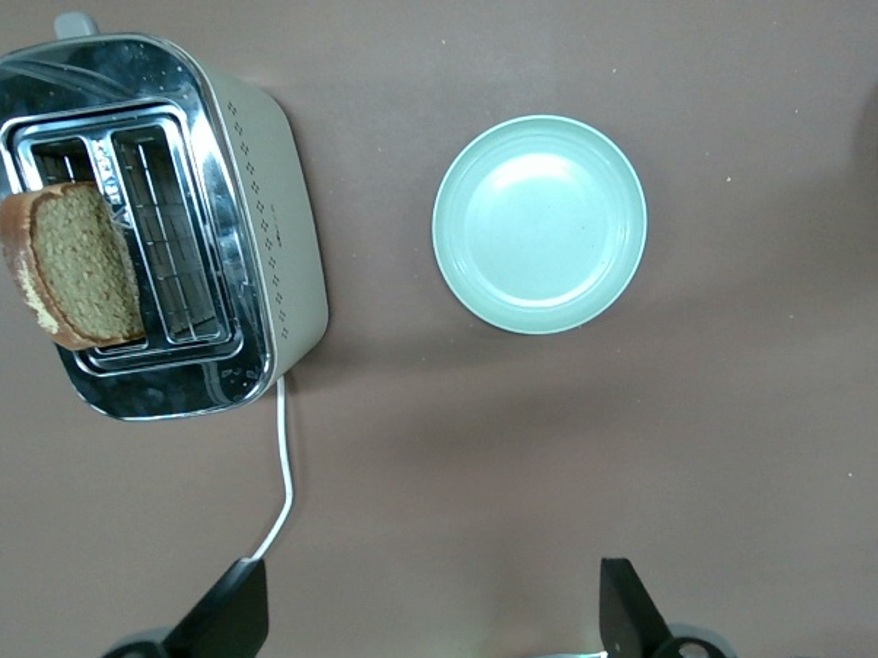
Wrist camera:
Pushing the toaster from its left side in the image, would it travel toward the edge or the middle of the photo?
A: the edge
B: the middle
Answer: B
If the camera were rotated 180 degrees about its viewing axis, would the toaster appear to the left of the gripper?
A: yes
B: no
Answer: B
